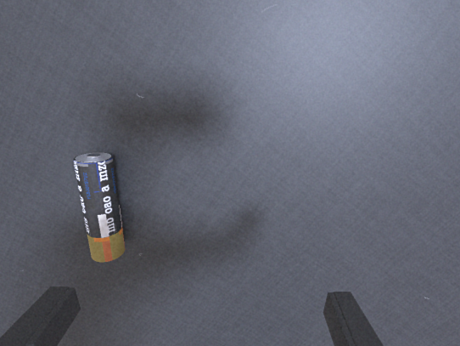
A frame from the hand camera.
- gripper-closest of the spot at (x=227, y=331) and the battery: the battery
- lens-to-spot at (x=163, y=278) distance: 202 millimetres
- the spot at (x=163, y=278) left-right relation to gripper: left
